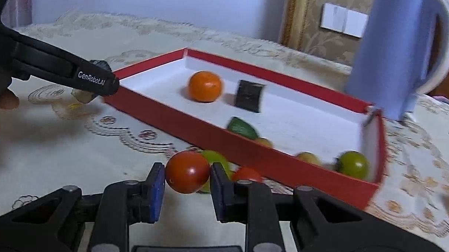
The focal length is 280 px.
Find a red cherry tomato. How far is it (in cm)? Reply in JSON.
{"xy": [189, 168], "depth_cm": 13.3}
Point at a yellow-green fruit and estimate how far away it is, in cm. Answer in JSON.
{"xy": [310, 158], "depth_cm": 22.3}
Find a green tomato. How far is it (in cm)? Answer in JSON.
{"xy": [353, 164], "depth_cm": 21.5}
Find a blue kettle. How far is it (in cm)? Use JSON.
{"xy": [390, 73], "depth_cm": 35.8}
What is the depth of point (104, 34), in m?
0.639
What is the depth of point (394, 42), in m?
0.343
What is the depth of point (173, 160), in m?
0.138
